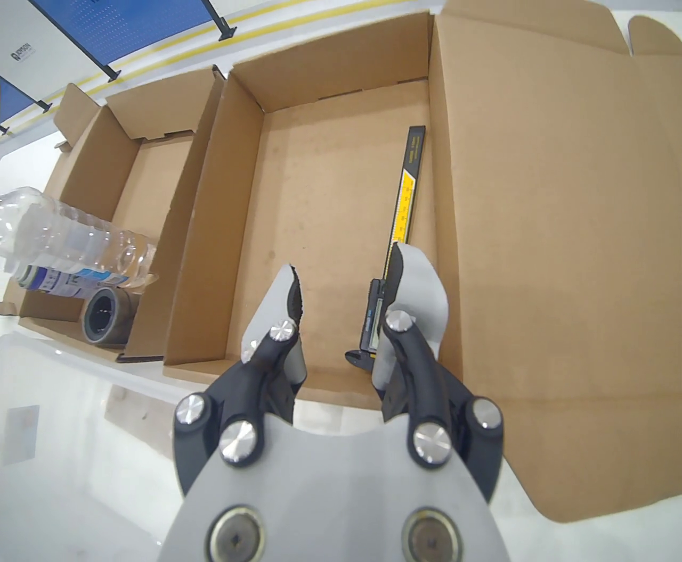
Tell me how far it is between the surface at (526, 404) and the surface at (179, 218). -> 31.2 cm
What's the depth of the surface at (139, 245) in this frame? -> 29.1 cm
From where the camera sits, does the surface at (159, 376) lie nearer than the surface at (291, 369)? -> no
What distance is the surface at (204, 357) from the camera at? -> 22.8 cm
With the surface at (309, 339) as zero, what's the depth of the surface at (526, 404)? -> -10.3 cm
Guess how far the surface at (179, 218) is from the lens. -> 25.2 cm
